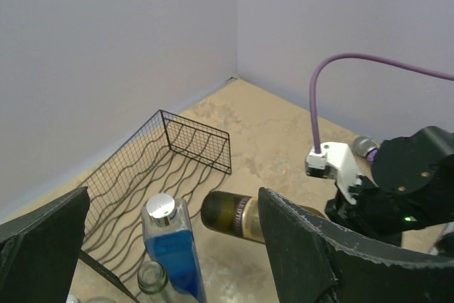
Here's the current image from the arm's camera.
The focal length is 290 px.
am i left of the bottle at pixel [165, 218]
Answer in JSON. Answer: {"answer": false}
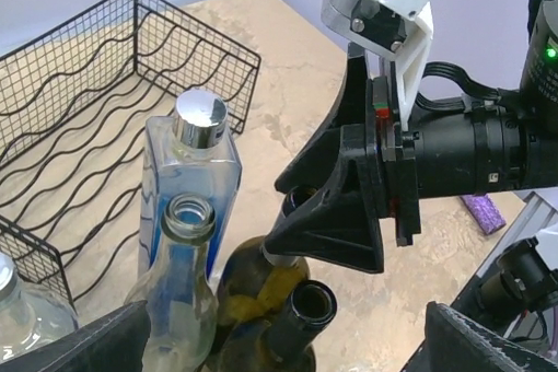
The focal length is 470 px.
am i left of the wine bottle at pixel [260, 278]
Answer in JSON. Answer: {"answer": false}
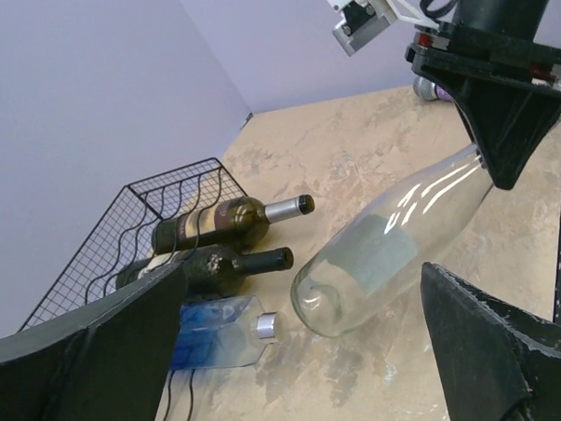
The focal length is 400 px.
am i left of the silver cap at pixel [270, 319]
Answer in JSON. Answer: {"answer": false}
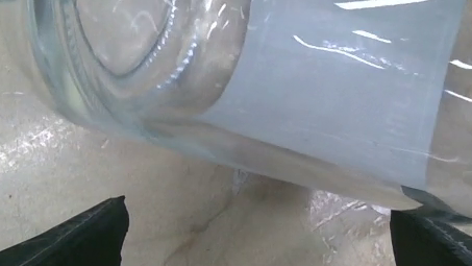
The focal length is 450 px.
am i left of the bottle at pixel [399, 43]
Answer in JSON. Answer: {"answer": true}
